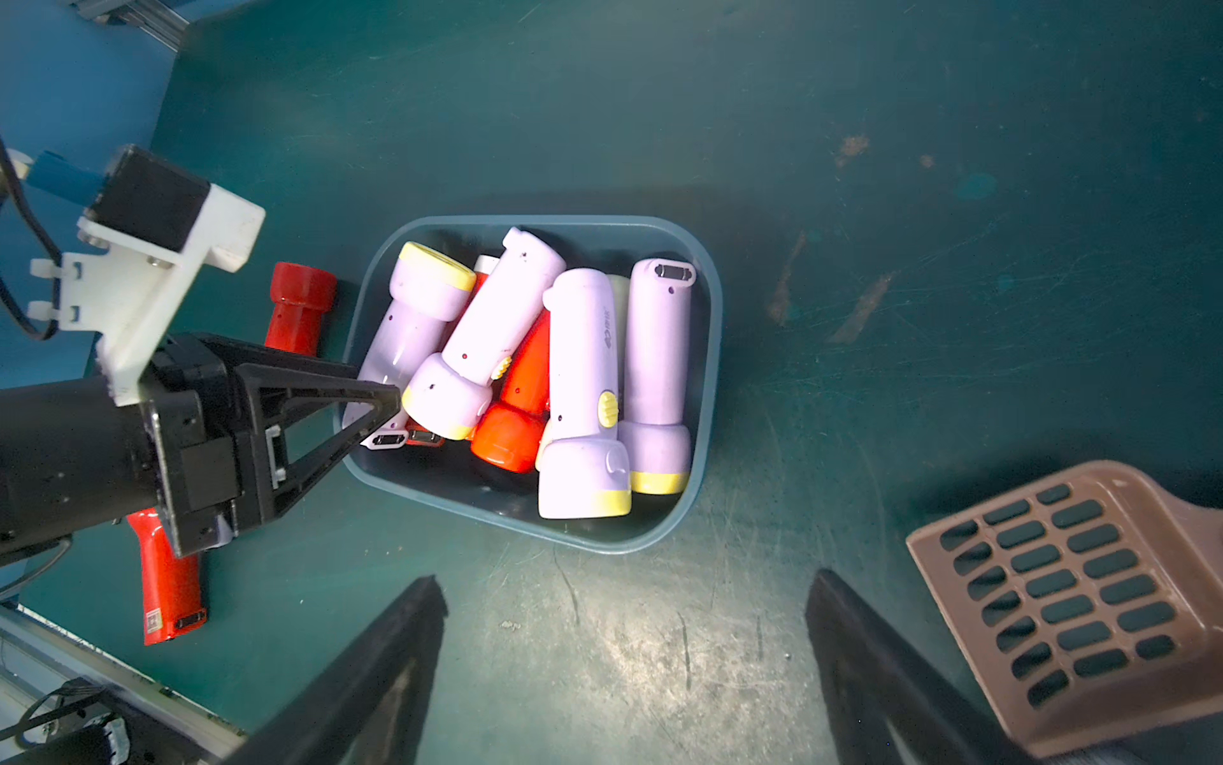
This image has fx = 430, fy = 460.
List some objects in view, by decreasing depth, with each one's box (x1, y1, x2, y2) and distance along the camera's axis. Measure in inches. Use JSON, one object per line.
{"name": "gray plastic bin", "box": [344, 215, 723, 553], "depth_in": 10.8}
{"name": "red flashlight", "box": [471, 310, 550, 474], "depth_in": 10.1}

